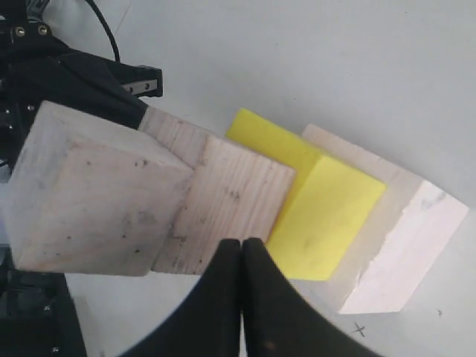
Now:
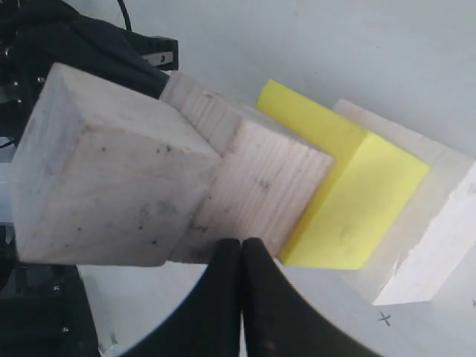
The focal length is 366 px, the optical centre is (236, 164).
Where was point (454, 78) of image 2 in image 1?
[418, 103]
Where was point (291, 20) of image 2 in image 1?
[273, 48]
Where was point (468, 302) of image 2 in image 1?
[435, 312]
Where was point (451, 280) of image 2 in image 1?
[419, 292]
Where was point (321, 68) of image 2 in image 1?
[301, 93]
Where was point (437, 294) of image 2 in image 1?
[406, 306]
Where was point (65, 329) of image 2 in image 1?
[55, 349]
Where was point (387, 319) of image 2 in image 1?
[361, 330]
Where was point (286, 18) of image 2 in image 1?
[269, 47]
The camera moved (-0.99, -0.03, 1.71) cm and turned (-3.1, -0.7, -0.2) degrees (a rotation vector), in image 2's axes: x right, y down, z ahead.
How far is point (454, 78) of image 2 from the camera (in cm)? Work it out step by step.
Match in image 1: (418, 103)
Lens distortion: small
Corrected for the turn = (418, 103) rotated by (3.1, 0.7, 0.2) degrees = (426, 83)
Disparity in x = 426 - 454 = -28 px
Pixels from centre = 426 - 236 = 190 px
Depth = (focal length * move right - pixels from centre * move ahead) / disparity = (366 * (-0.99) - 190 * 1.71) / (-28) = (-362.34 - 324.9) / (-28) = -687.24 / (-28) = 24.5 cm
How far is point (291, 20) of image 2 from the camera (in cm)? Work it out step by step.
Match in image 1: (273, 48)
Lens distortion: small
Corrected for the turn = (273, 48) rotated by (3.1, 0.7, 0.2) degrees = (279, 26)
Disparity in x = 279 - 291 = -12 px
Pixels from centre = 279 - 236 = 43 px
Depth = (focal length * move right - pixels from centre * move ahead) / disparity = (366 * (-0.99) - 43 * 1.71) / (-12) = (-362.34 - 73.53) / (-12) = -435.87 / (-12) = 36.3 cm
